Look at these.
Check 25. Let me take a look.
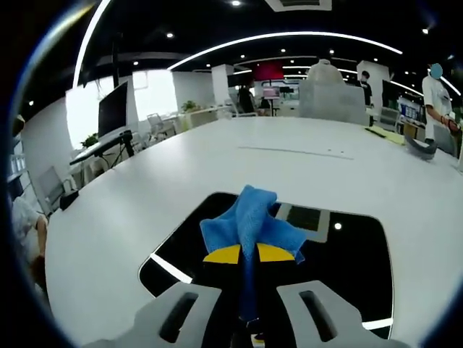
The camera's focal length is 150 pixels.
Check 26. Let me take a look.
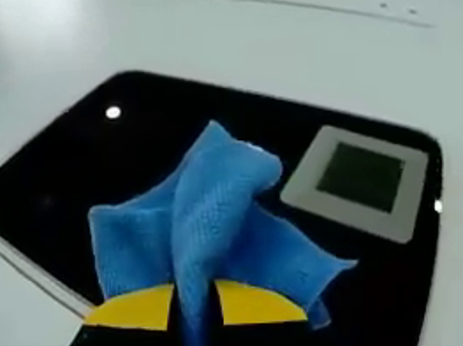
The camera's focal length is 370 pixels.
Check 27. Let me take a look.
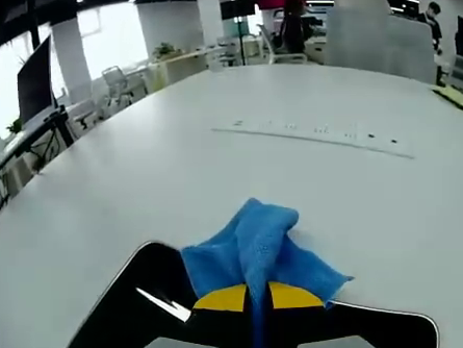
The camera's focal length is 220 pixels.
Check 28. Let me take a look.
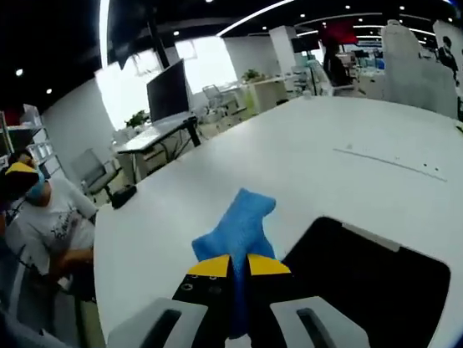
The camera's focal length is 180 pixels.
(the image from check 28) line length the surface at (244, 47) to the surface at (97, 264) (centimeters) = 630.0
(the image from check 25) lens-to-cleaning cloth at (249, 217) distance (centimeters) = 12.5
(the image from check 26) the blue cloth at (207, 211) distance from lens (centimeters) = 12.5
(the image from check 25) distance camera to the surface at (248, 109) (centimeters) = 202.1
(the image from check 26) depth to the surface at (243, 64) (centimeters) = 27.4
